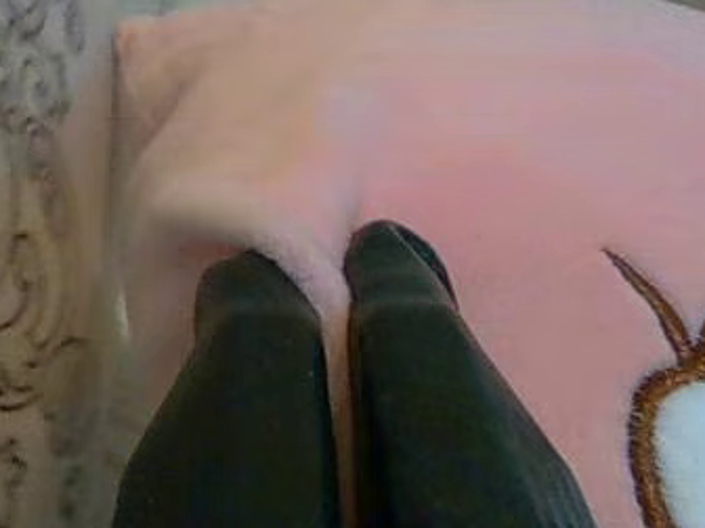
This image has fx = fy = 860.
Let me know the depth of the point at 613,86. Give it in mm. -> Roughly 153 millimeters from the viewpoint.
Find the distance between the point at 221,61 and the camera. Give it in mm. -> The camera is 170 millimeters from the point at 221,61.
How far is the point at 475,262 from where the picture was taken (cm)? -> 11.7 centimeters from the camera.
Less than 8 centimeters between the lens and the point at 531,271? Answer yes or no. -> No
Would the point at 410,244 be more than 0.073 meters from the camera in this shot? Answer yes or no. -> Yes
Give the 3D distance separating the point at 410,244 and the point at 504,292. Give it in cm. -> Best guess: 2.3 centimeters.
